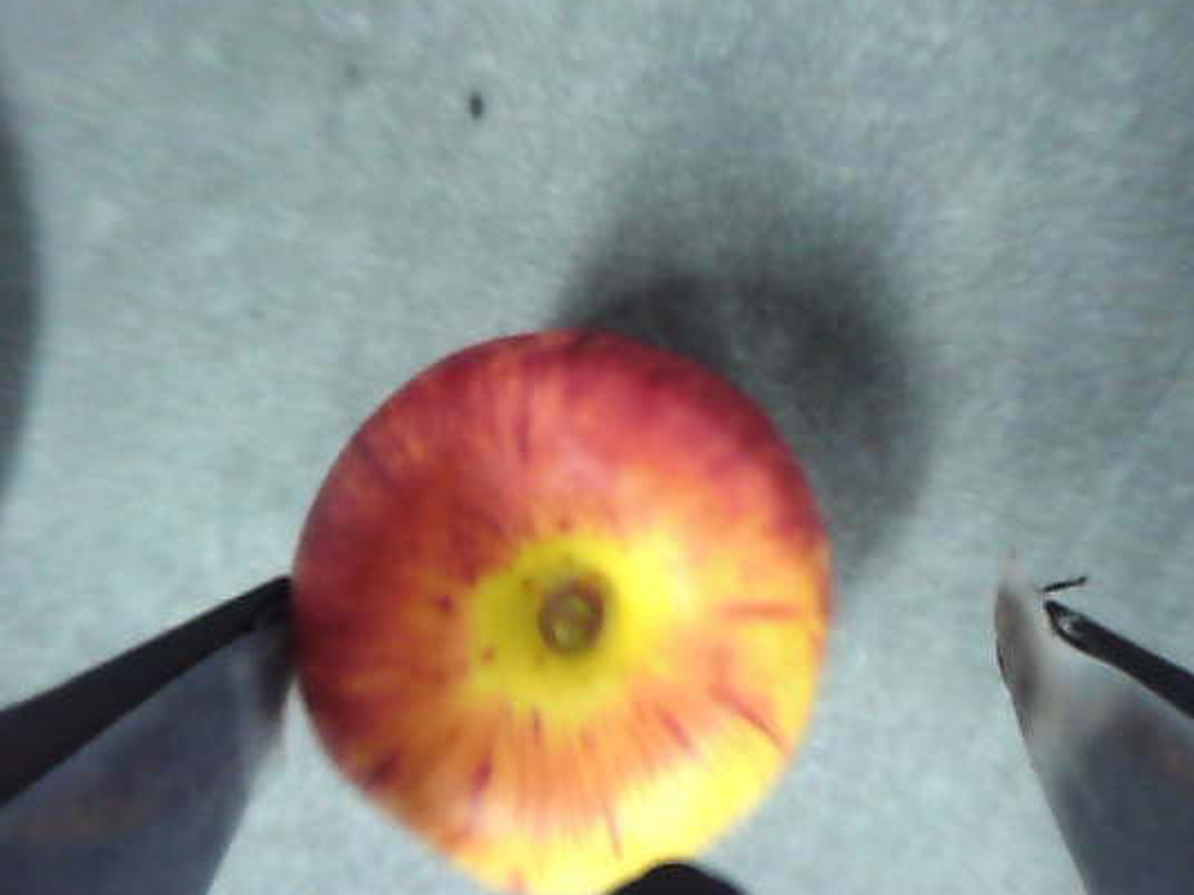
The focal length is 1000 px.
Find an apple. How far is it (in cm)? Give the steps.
Pixel: (560, 577)
Edge pixels: (351, 438), (782, 769)
Size in pixels = sqrt((782 - 351)^2 + (769 - 438)^2) = 543 px
Physical size: about 6.5 cm
Distance = focal length * physical size / size in pixels = 1000 * 6.5 / 543 = 12.0 cm
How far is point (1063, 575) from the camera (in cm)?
17.0
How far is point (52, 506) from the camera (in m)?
0.193
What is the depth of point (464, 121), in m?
0.183
